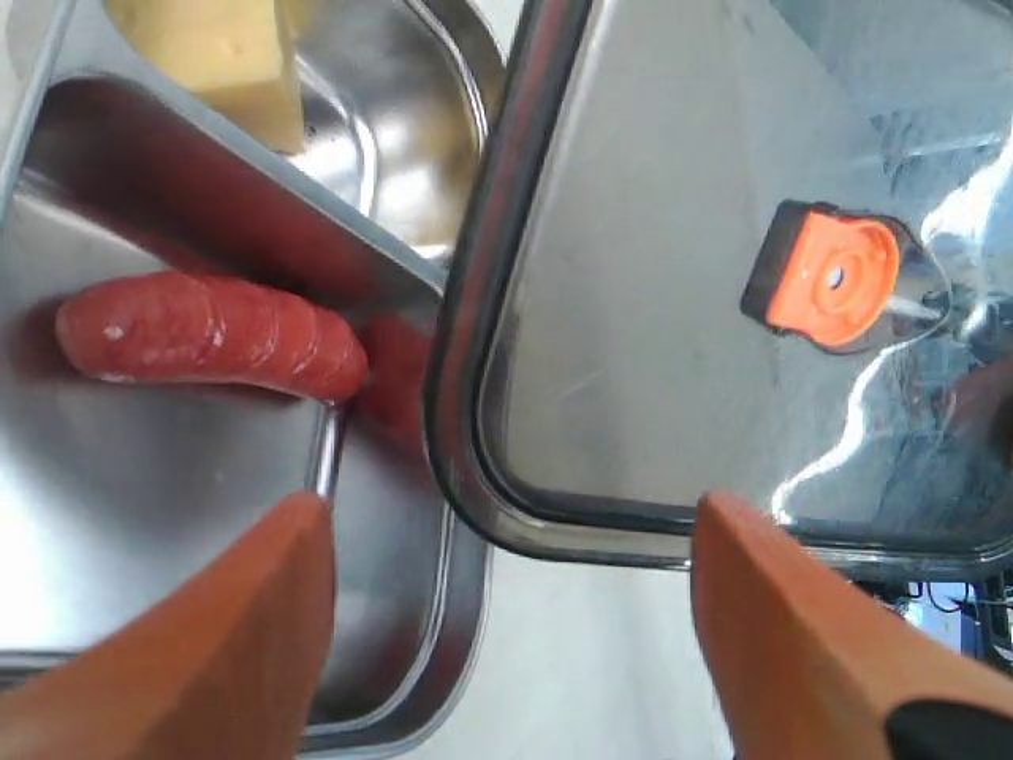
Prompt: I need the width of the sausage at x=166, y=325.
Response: ~0.029 m

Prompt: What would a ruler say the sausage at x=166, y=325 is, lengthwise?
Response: ~0.089 m

